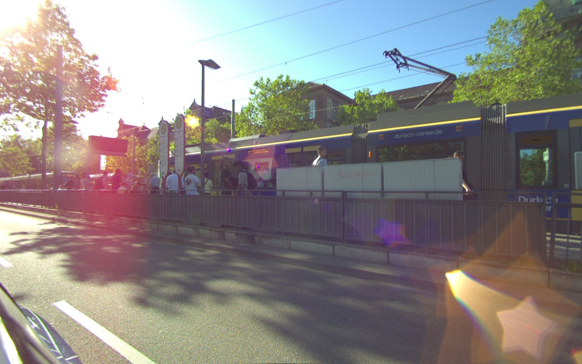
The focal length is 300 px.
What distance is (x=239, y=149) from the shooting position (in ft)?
41.2

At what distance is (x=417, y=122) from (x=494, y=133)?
1.88 meters

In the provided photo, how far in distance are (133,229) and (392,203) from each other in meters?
8.01

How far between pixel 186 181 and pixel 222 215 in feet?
8.70

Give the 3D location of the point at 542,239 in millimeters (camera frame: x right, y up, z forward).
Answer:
(3244, -723, 3832)

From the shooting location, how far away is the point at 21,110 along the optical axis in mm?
18415

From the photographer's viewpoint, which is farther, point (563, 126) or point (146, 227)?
point (146, 227)

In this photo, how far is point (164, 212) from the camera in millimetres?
9121

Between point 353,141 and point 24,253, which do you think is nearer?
point 24,253

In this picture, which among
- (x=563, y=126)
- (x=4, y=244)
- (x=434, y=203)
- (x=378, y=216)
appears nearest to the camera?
(x=434, y=203)

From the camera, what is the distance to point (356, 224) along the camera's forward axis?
17.6ft

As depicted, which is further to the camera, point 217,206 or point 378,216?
point 217,206

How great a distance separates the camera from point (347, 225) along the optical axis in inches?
217

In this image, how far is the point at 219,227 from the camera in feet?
25.5

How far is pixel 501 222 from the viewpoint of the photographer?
13.4 feet

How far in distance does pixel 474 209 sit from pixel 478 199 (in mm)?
158

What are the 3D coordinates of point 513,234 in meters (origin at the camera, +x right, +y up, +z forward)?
(3.03, -0.69, 4.03)

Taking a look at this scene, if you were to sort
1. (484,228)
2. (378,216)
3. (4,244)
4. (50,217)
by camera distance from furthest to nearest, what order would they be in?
1. (50,217)
2. (4,244)
3. (378,216)
4. (484,228)

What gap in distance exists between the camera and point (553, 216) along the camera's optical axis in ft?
12.4

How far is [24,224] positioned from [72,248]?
8.38 metres

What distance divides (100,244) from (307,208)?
19.1 feet

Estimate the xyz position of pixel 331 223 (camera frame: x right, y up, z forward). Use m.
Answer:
(0.84, -0.77, 5.66)

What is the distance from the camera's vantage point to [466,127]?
7.64m
